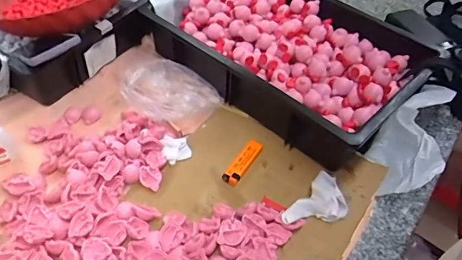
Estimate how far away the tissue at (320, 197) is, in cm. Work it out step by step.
Endpoints: (282, 213), (347, 212)
Actual size ~ 8.7 cm
Size in the image = sqrt((347 - 282)**2 + (213 - 212)**2) = 65 px
Focal length ~ 400 px
Distance = focal length * actual size / size in the image = 400 * 8.7 / 65 = 53.5 cm
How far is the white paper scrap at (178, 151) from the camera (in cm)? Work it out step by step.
Endpoints: (165, 134), (175, 163)
Actual size ~ 4.5 cm
Size in the image = sqrt((175 - 165)**2 + (163 - 134)**2) = 31 px
Distance = focal length * actual size / size in the image = 400 * 4.5 / 31 = 58.1 cm
